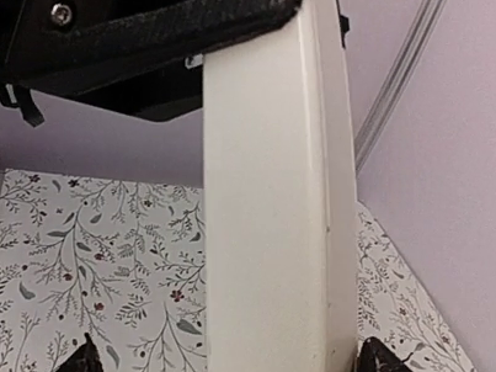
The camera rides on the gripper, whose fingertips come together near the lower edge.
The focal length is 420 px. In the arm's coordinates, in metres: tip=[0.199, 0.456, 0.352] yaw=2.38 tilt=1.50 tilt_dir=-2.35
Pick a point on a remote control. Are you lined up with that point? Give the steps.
Remote control: pixel (277, 212)
Going straight down, the gripper lands at: (229, 362)
Offset right in the image ≈ -0.003 m
Offset up in the image ≈ 0.010 m
Image right, in the arm's axes = (cos(yaw), sin(yaw)) = (cos(2.38), sin(2.38)) = (-0.724, 0.690)
Image up, in the arm's axes = (-sin(yaw), cos(yaw)) = (-0.690, -0.724)
Move = offset right * image right + offset up * image up = -0.003 * (-0.724, 0.690) + 0.010 * (-0.690, -0.724) = (-0.005, -0.009) m
New position = tip + move = (0.199, 0.456) + (-0.005, -0.009) = (0.194, 0.447) m
Length of the move = sqrt((-0.005)^2 + (-0.009)^2) = 0.010 m
Lined up (within 0.02 m)? 0.010 < 0.02, so yes
